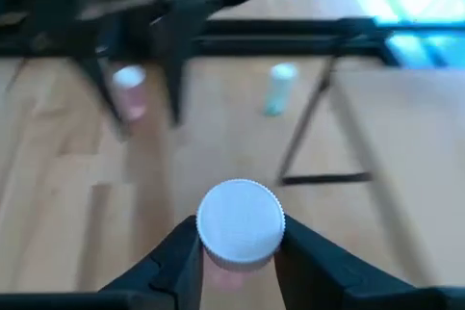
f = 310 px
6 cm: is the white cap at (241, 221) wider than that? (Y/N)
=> N
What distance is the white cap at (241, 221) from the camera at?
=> about 0.092 m
